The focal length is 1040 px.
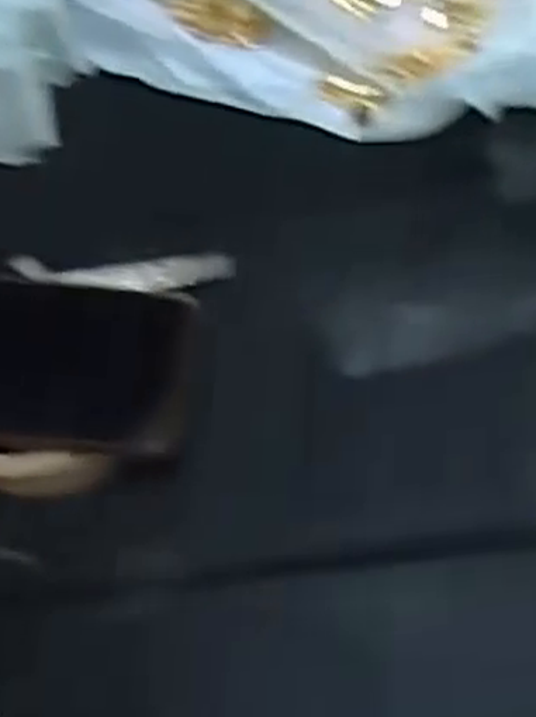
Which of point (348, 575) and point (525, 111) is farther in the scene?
point (525, 111)

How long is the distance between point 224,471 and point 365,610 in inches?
5.01

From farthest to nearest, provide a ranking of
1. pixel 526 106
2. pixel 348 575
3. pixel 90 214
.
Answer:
pixel 90 214 → pixel 526 106 → pixel 348 575

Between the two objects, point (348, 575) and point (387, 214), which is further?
point (387, 214)

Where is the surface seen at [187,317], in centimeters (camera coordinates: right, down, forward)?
(-3.6, -1.9, 48.4)

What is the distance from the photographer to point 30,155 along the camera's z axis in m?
0.558

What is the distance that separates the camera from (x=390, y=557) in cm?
45.1

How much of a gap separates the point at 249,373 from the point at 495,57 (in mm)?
201

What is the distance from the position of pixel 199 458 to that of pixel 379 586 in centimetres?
13.3

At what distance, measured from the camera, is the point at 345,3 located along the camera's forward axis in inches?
21.56

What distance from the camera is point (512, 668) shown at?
1.462 feet

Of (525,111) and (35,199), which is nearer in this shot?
(525,111)

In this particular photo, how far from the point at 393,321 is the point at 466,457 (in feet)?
0.317

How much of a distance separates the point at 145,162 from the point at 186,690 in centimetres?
27.1

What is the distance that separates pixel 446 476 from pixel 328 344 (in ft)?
0.359

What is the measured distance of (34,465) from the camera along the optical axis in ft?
1.516

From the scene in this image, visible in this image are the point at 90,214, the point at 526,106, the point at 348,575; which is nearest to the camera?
the point at 348,575

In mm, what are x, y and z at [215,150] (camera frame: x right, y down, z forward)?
(-27, -112, 565)

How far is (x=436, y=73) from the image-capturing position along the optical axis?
20.72 inches

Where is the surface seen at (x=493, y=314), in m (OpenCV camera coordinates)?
(0.107, -0.021, 0.489)

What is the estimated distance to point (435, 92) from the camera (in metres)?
0.523

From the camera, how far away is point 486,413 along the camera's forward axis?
20.61 inches

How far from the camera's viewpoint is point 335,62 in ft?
1.816
